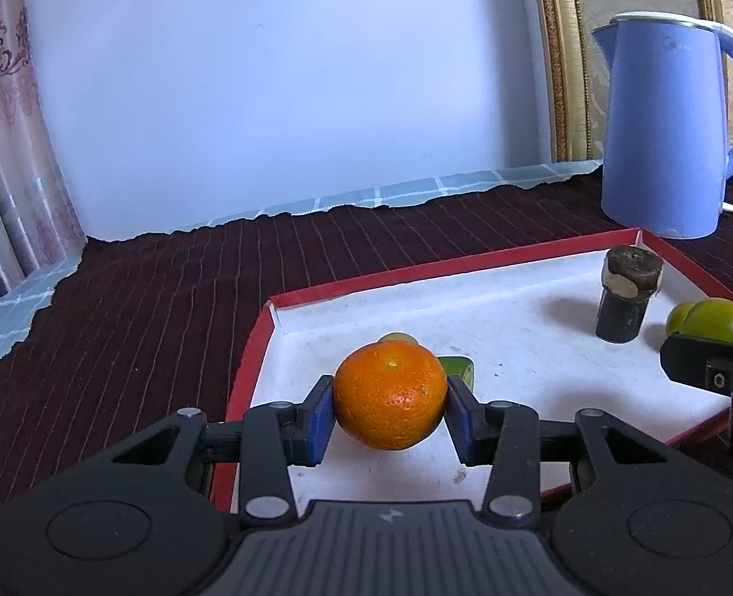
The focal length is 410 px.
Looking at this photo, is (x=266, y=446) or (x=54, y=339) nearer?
(x=266, y=446)

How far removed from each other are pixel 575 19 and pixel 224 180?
0.789m

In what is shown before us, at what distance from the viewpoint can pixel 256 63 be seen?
2.404 ft

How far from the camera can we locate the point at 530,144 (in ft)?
2.490

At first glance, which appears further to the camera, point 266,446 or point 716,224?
point 716,224

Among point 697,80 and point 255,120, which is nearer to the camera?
point 697,80

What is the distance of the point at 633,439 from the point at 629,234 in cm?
28.6

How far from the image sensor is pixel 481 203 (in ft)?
1.558

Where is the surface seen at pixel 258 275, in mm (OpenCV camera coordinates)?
(-111, -23, 417)

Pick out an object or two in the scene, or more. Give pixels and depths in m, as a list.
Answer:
- orange (390,397): 0.128 m

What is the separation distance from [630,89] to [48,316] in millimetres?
737

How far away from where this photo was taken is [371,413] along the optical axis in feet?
0.421

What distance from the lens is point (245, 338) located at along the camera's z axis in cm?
32.7

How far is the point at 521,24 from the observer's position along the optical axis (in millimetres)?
631

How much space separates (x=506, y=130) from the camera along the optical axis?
2.468 ft

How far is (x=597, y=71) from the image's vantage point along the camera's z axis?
1.882 ft

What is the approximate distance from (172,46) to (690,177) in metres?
0.957

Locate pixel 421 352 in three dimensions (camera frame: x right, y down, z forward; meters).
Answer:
(0.019, 0.019, 0.143)
